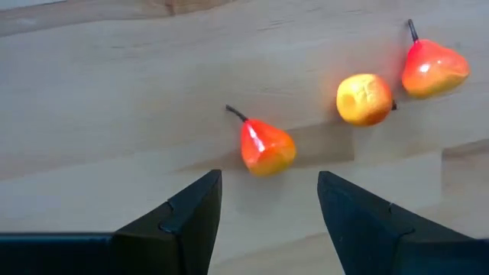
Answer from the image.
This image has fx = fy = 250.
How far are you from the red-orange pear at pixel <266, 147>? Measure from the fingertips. Roughly 30 mm.
